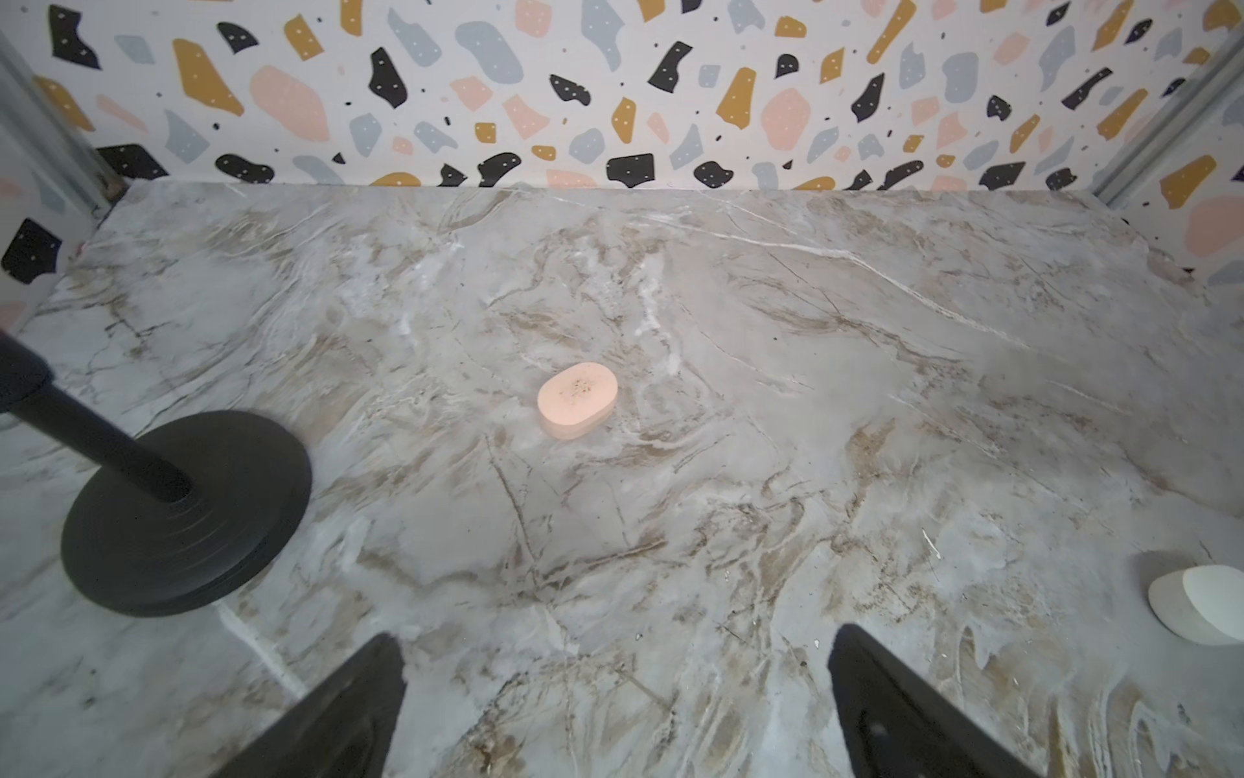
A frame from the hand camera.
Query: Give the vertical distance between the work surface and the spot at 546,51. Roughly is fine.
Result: 10 centimetres
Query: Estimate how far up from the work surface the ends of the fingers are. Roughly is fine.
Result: 16 centimetres
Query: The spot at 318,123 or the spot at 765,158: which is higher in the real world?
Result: the spot at 318,123
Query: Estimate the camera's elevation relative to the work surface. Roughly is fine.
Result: 27 centimetres
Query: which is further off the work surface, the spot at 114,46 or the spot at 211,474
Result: the spot at 114,46
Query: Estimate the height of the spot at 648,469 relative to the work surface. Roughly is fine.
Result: 0 centimetres
